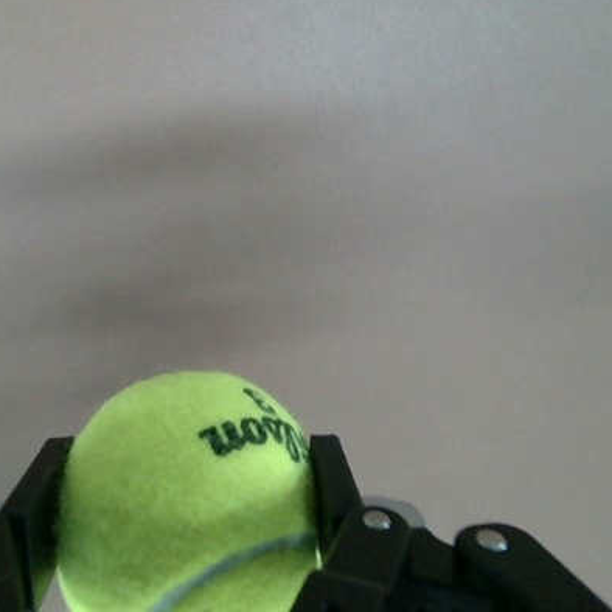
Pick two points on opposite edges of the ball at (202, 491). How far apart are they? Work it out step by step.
Actual size ≈ 5.8 cm
Opposite edges: (59, 491), (312, 491)
Size in the image = 312 − 59 = 253 px
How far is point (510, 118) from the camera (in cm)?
30.5
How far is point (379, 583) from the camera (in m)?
0.090
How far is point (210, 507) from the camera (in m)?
0.123
